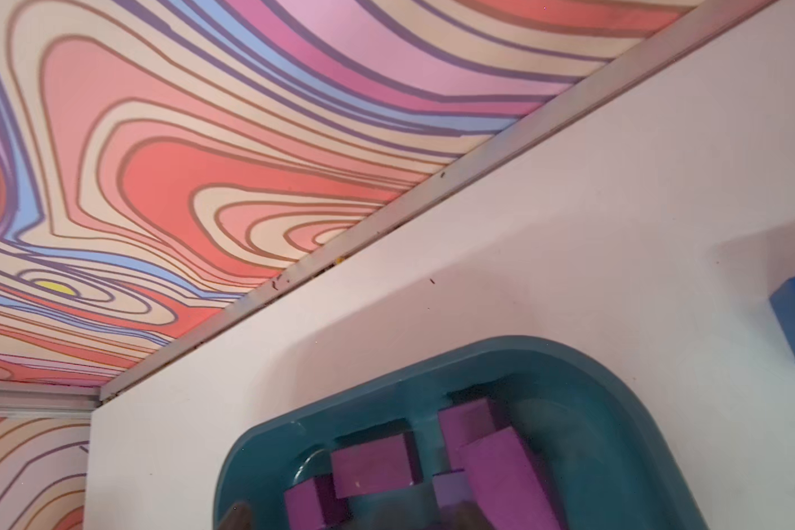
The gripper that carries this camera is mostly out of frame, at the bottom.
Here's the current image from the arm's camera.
> How far is the purple brick at column 502, row 471 laterally from where the fingertips are? Round it.
Right 7 cm.
> distance camera the purple brick at column 502, row 471
Round it.
17 cm.
